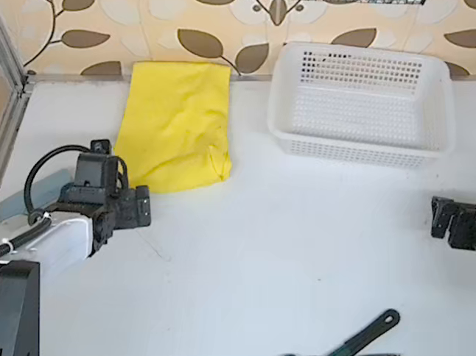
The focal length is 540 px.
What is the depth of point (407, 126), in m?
1.14
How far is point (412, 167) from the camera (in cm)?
104.5
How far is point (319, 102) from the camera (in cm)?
118.9
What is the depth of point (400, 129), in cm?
113.8
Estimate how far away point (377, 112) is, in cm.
117.1
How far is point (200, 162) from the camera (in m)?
1.04
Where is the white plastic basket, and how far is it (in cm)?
(345, 102), 118.7 cm
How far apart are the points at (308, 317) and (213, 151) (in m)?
0.34
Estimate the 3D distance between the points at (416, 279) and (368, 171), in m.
0.22
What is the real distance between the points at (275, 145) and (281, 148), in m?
0.01
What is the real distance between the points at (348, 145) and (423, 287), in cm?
27.8
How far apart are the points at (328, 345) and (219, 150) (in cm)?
39.5
